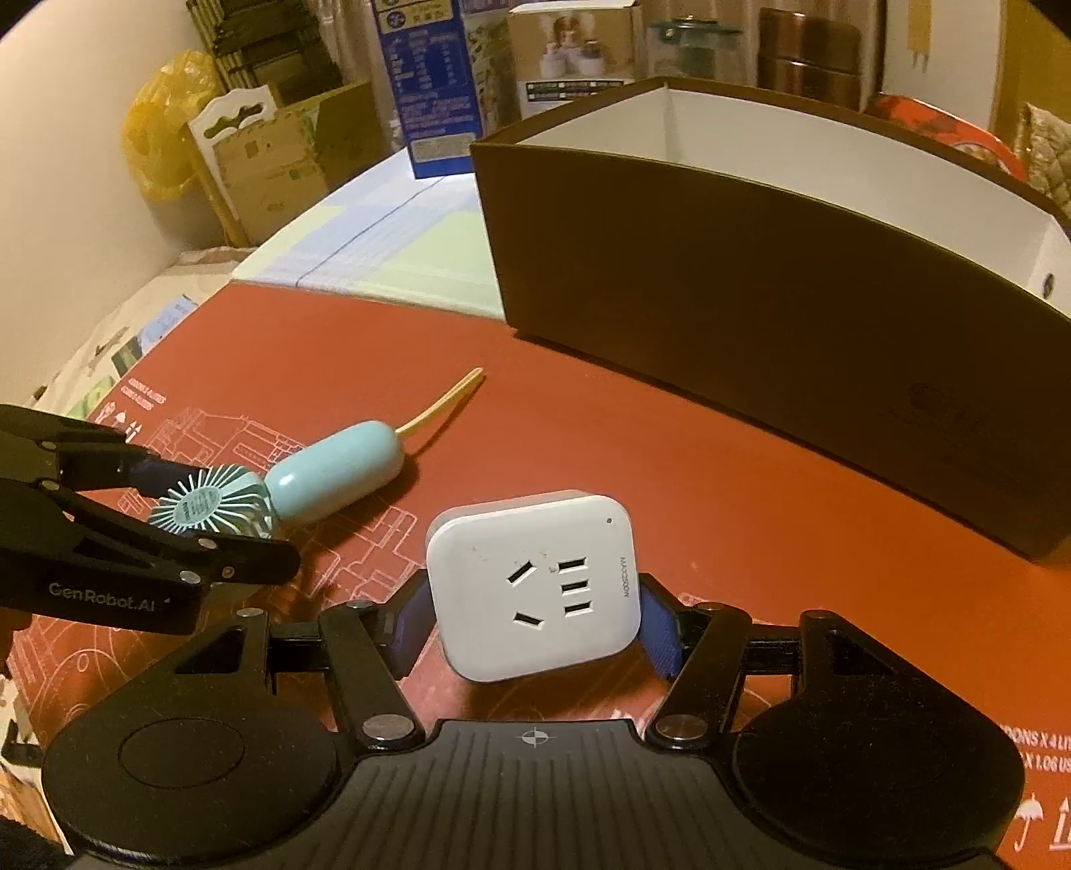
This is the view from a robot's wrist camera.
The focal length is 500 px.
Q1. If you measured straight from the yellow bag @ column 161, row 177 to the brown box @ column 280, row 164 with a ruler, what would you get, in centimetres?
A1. 51.5 cm.

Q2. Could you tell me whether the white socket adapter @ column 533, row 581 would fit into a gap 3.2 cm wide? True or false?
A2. False.

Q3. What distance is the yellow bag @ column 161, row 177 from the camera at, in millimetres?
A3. 993 mm.

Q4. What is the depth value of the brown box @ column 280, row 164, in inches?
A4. 37.1 in.

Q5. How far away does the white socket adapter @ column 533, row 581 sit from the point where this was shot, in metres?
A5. 0.113 m.

